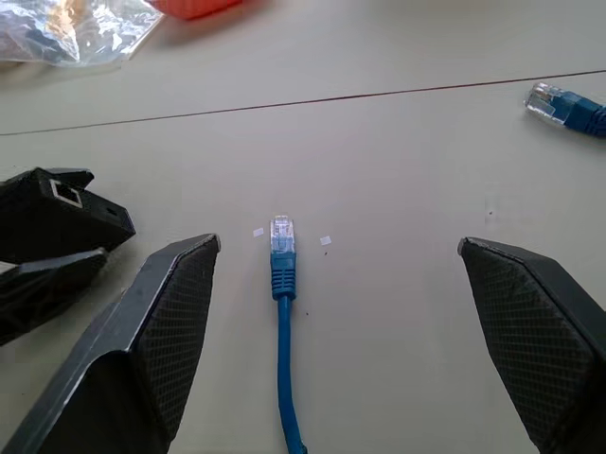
Give the depth of the point at x=117, y=260 relative to the camera. (in inches)
=> 7.8 inches
How far from the point at x=547, y=96 is the point at x=76, y=293? (in inches)
=> 9.3 inches
At what distance from the camera does the point at x=172, y=350 appear? (in inches)
=> 2.7 inches
Give the depth of the point at x=257, y=117 relative to the camera. (in inches)
=> 9.3 inches
Does the point at x=281, y=275 lie beyond 10 inches of the camera? Answer yes or no.
=> No
What depth would a depth sensor at the camera report for the point at x=81, y=23? (in inches)
=> 15.6 inches
